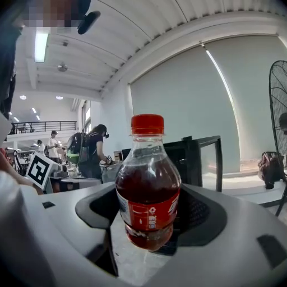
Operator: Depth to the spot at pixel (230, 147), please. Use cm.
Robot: 79.1 centimetres
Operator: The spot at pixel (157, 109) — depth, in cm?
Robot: 146.1 centimetres
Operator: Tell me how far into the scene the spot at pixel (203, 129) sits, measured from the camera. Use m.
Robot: 1.005 metres
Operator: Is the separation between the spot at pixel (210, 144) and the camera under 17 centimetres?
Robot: No
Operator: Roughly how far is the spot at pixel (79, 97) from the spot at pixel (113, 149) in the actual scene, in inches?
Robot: 76.9 inches
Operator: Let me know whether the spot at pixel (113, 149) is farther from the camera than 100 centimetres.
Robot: Yes
